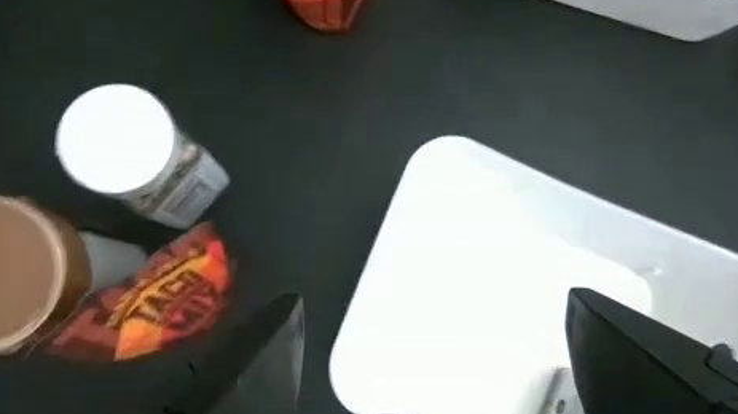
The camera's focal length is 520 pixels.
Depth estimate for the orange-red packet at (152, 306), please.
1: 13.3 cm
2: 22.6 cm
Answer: 2
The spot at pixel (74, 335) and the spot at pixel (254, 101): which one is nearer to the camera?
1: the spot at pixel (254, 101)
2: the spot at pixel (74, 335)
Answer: 2
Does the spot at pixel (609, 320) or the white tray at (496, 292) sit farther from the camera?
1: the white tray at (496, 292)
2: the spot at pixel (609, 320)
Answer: 1
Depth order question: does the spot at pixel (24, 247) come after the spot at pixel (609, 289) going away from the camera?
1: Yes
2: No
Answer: 2
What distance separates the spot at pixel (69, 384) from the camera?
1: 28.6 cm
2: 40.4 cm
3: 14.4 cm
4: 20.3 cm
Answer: 1
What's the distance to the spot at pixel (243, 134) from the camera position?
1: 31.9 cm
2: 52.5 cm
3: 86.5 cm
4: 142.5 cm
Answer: 1
